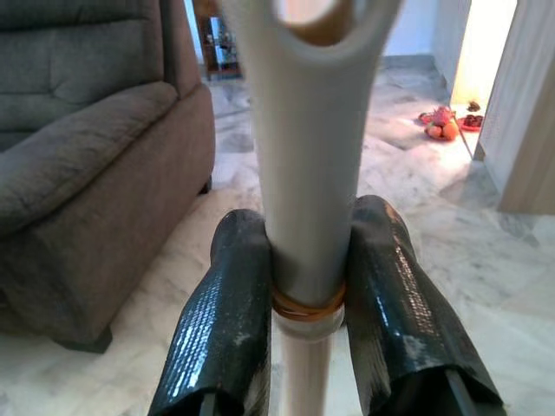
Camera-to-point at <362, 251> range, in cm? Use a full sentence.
Judging by eye, the point at <362, 251> is 8.0 centimetres from the camera.
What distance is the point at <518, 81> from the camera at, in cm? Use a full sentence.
From the viewpoint of this photo, the point at <518, 81> is 121.5 centimetres away.
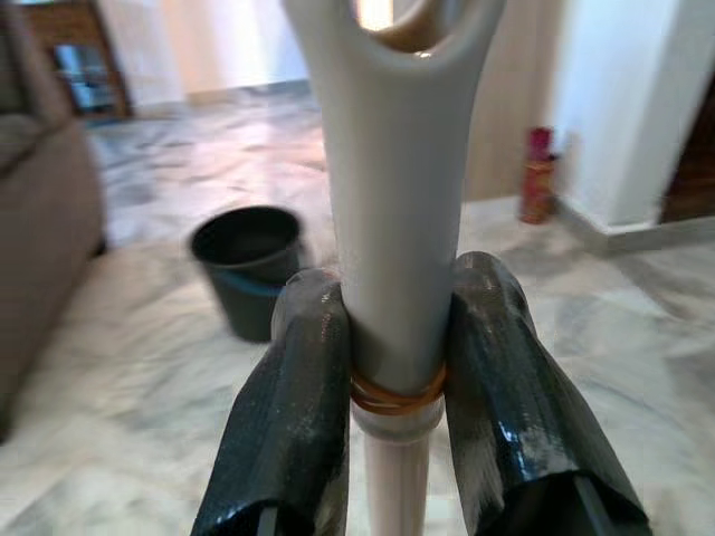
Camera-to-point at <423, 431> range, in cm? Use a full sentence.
Judging by eye, the point at <423, 431> is 10.1 centimetres from the camera.
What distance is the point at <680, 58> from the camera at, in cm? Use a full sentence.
From the viewpoint of this photo, the point at <680, 58> is 103.4 centimetres away.
